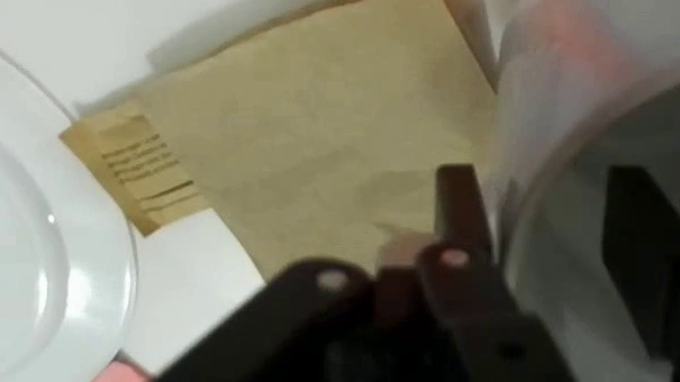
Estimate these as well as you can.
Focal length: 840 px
Q: Estimate how far from the lens the surface at (406, 122) is. I need it in centimeters. Digits only.
A: 25.4
Q: Tell me the distance from the viewpoint to the surface at (496, 35). I need it in centimeters. Digits only.
A: 23.9
Q: Distance of the surface at (488, 350) from the lens, in centimeters? Digits only.
A: 9.8
Q: Which one is more distant from the lens: the surface at (406, 43) or the surface at (25, 332)?
A: surface at (25, 332)
Q: Tell me the distance from the viewpoint to the surface at (178, 10). I need it in centimeters. Digits only.
A: 25.3
